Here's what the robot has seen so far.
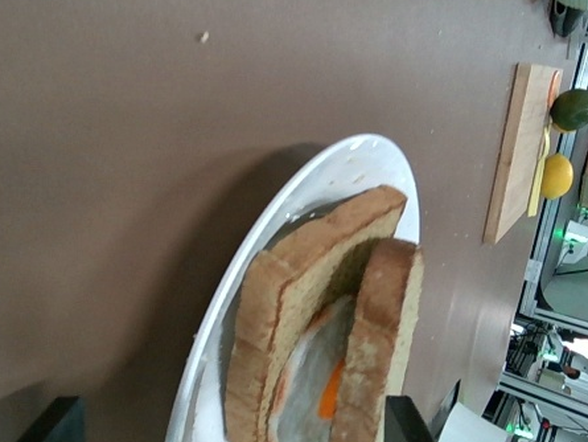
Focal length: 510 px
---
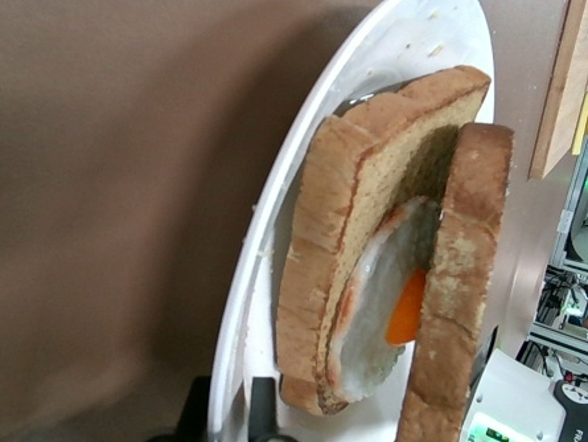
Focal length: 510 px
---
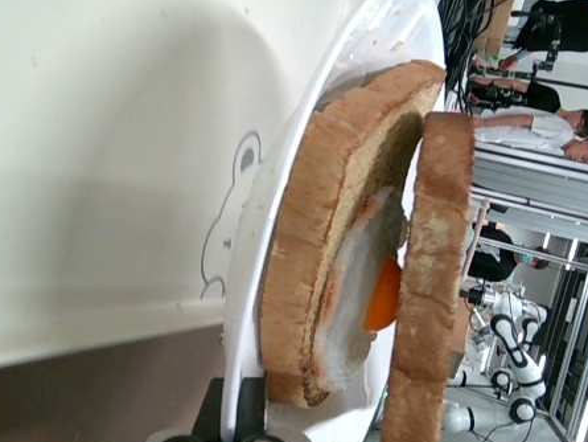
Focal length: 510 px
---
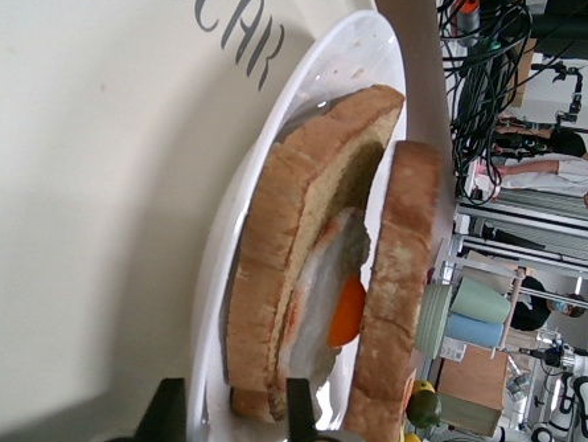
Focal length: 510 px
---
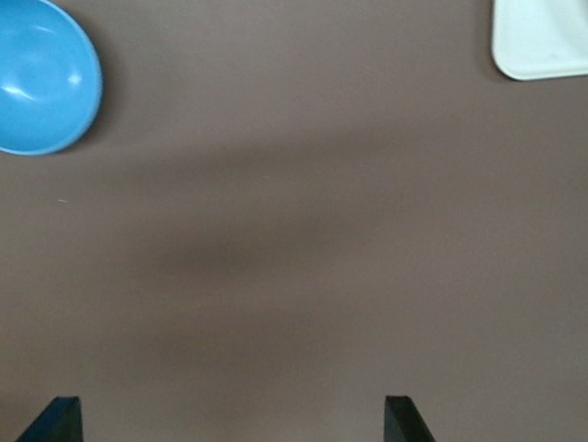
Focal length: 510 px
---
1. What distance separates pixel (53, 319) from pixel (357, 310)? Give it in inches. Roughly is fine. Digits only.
13
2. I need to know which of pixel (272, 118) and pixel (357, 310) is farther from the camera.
pixel (357, 310)
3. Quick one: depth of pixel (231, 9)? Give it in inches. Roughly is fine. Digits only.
18
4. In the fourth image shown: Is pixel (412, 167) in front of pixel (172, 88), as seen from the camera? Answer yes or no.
No.
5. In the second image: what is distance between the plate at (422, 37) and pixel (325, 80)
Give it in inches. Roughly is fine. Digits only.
3
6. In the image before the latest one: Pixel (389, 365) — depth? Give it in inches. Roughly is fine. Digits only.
8
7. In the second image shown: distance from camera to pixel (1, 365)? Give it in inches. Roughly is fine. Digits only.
4
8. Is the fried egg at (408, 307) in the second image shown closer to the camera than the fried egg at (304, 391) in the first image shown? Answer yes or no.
Yes.
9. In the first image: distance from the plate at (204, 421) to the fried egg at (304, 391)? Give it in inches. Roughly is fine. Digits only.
2
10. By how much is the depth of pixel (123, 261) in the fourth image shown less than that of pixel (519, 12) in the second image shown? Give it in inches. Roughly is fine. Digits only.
10
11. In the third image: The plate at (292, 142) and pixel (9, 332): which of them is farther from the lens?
pixel (9, 332)
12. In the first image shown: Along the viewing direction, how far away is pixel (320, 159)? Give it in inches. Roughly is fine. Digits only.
8
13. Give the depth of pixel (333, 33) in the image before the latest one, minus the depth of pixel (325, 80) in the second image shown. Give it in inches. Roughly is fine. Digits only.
2
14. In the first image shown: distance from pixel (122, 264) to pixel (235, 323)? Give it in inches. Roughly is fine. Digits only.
2
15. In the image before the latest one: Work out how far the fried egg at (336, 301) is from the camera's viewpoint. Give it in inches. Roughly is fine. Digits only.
8
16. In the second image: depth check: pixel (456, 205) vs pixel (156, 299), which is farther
pixel (456, 205)
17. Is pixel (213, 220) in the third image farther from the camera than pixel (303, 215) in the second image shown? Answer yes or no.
Yes.
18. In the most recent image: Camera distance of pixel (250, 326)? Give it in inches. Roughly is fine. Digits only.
22
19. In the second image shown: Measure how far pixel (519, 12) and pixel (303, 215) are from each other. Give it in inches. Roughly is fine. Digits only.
14
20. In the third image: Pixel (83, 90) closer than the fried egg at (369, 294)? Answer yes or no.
Yes.
